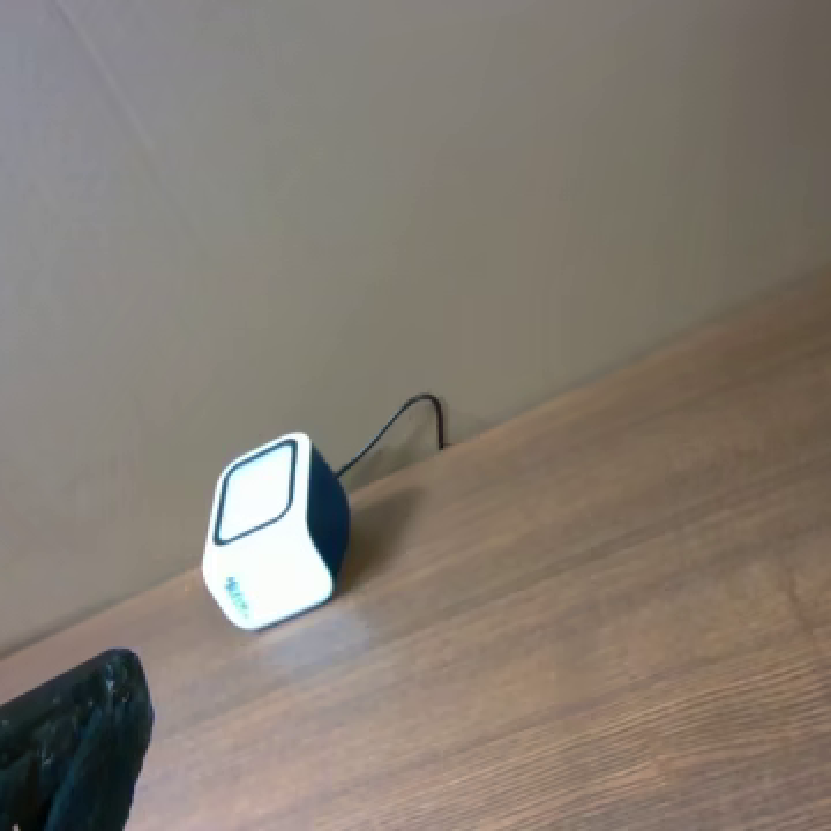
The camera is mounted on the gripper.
Q1. Would the white barcode scanner be narrow enough for fingers opened to 16 cm? Write 1 for yes and 0 for no.
A1. 1

Q2. Assuming the camera doesn't move, which way should the white barcode scanner be pushed sideways so it sits in the horizontal centre of the image?
A2. right

